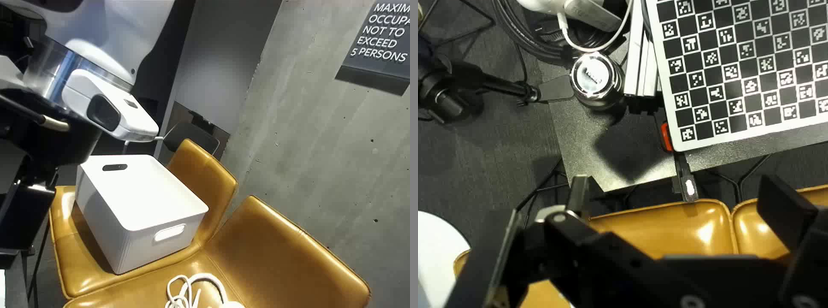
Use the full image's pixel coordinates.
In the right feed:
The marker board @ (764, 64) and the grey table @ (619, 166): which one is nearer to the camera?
The marker board.
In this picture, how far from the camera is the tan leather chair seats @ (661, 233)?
48.9 cm.
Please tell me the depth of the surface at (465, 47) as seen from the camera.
134.4 cm.
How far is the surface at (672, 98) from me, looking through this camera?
39.8 cm.
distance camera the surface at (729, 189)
123.1 cm.
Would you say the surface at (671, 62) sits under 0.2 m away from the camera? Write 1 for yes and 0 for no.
0
